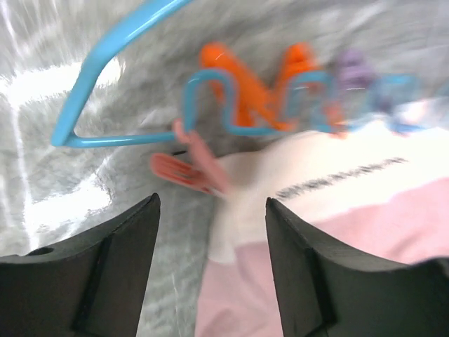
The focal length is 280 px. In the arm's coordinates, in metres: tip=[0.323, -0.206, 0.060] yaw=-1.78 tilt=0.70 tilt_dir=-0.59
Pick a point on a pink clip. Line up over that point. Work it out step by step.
Pink clip: pixel (205, 177)
Where the gripper would land: (199, 185)
Gap right in the picture ~ 0.003 m
Gap up in the picture ~ 0.007 m
Picture right, in the arm's axes = (cos(yaw), sin(yaw)) = (cos(-1.78), sin(-1.78)) = (-0.208, -0.978)
Picture up, in the arm's axes = (-sin(yaw), cos(yaw)) = (0.978, -0.208)
Move = gap right * picture right + gap up * picture up = 0.003 * (-0.208, -0.978) + 0.007 * (0.978, -0.208) = (0.006, -0.004) m
New position = tip + move = (0.323, -0.206) + (0.006, -0.004) = (0.329, -0.210) m
Length of the move = sqrt(0.006**2 + (-0.004)**2) = 0.007 m
Lined up before the move (within 0.02 m)? 0.007 < 0.02, so yes
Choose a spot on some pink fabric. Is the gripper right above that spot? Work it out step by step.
Pink fabric: pixel (405, 229)
Where the gripper would land: (199, 185)
Gap right in the picture ~ 0.208 m
Gap up in the picture ~ -0.065 m
Picture right, in the arm's axes = (cos(yaw), sin(yaw)) = (cos(-1.78), sin(-1.78)) = (-0.208, -0.978)
Picture up, in the arm's axes = (-sin(yaw), cos(yaw)) = (0.978, -0.208)
Move = gap right * picture right + gap up * picture up = 0.208 * (-0.208, -0.978) + (-0.065) * (0.978, -0.208) = (-0.107, -0.190) m
New position = tip + move = (0.323, -0.206) + (-0.107, -0.190) = (0.216, -0.396) m
Length of the move = sqrt((-0.107)**2 + (-0.190)**2) = 0.218 m
Lined up (within 0.02 m)? 0.218 >= 0.02, so no
